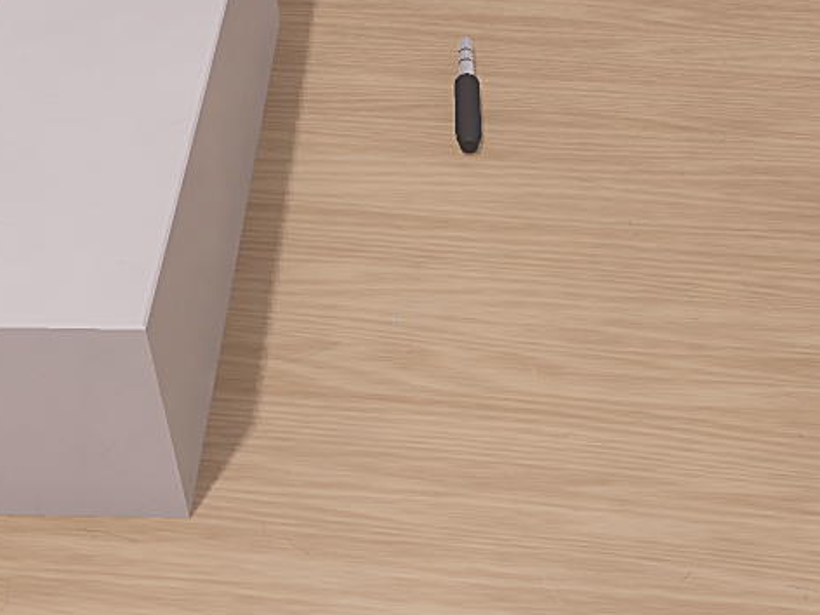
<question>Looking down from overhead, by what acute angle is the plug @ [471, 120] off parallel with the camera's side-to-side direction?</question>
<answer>89°</answer>
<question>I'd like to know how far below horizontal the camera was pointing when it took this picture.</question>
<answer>48°</answer>
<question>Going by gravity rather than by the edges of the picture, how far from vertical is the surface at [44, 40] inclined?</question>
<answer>90°</answer>
